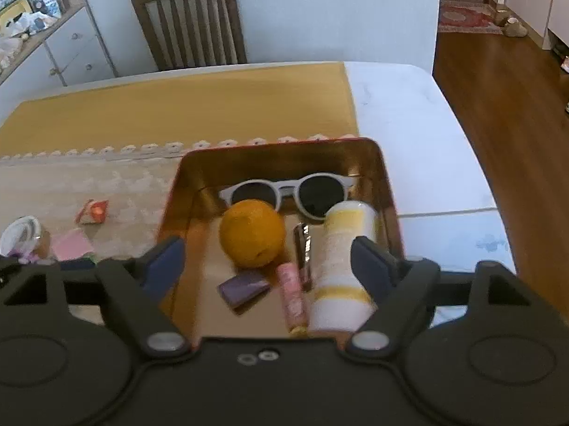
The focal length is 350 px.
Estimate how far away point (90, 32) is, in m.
1.125
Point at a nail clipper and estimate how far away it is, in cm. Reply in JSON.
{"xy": [303, 247], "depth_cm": 28.0}
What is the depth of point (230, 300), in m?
0.249
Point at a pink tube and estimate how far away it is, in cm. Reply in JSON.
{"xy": [292, 292], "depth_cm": 24.7}
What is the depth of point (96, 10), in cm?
111.7
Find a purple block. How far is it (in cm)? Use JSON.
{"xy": [243, 288], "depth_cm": 25.5}
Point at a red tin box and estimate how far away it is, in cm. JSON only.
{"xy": [389, 196], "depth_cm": 25.2}
